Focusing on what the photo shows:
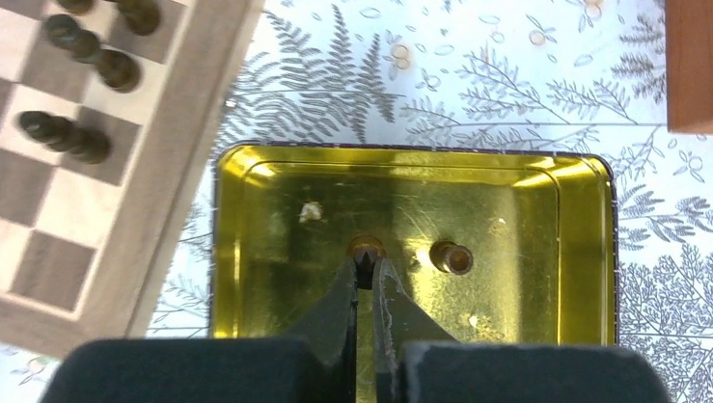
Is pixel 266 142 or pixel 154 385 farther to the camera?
pixel 266 142

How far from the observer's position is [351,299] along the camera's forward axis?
0.101 meters

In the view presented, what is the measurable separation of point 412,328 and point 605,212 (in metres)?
0.139

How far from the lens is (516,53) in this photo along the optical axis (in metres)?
0.233

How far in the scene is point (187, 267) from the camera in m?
0.220

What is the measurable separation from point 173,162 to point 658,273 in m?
0.265

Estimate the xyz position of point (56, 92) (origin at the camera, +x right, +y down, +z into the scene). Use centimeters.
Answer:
(-14.0, -5.1, 19.9)

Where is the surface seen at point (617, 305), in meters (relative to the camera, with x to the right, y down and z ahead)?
(0.110, 0.044, 0.170)

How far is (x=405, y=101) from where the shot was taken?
0.754 ft

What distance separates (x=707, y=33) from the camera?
0.684 feet

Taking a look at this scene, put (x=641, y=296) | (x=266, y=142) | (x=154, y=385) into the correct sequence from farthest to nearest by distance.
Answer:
(x=641, y=296)
(x=266, y=142)
(x=154, y=385)

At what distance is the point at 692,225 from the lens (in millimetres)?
229

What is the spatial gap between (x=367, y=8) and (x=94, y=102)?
5.74 inches

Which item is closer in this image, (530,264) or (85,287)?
(85,287)

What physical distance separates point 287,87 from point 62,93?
10.5cm

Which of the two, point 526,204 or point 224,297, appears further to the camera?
point 526,204

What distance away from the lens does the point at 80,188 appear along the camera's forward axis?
0.197 metres

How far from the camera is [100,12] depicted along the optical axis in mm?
203

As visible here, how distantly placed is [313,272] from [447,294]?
72 mm

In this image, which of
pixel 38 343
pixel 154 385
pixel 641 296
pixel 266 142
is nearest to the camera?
pixel 154 385

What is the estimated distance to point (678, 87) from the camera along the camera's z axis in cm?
22.6

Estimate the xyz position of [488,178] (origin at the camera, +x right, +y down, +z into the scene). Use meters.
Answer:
(0.071, -0.012, 0.222)

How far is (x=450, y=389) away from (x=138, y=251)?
0.198 metres
